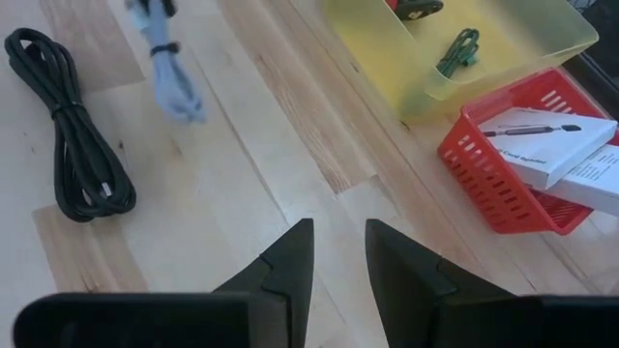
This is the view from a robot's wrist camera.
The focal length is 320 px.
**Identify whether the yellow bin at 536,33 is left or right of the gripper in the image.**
right

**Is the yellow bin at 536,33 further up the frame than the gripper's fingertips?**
yes

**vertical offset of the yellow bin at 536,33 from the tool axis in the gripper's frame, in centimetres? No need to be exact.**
up: 9 centimetres

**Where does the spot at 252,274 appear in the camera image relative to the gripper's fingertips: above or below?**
below

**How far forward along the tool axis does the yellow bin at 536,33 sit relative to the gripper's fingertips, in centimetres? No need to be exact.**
33 centimetres

